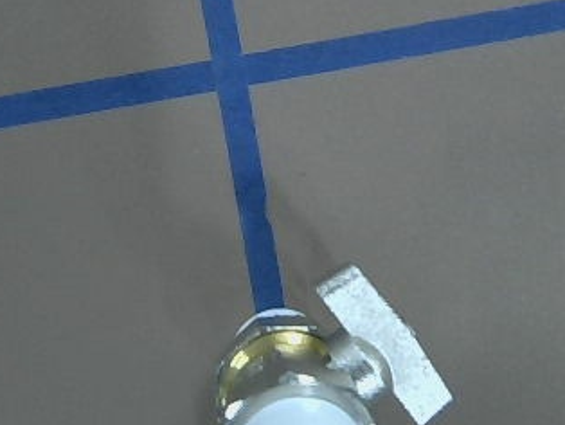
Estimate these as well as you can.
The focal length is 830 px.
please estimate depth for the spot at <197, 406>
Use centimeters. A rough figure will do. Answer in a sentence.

In camera coordinates, the spot at <197, 406> has a depth of 28 centimeters.

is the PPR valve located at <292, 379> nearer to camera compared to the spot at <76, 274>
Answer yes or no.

yes

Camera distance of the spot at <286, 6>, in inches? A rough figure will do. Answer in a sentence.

From the lens, the spot at <286, 6> is about 10 inches away.

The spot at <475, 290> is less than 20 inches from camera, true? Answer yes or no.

yes

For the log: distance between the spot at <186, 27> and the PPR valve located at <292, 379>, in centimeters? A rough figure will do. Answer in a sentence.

As the crow flies, the spot at <186, 27> to the PPR valve located at <292, 379> is 11 centimeters.

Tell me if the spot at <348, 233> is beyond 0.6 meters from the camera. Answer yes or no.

no

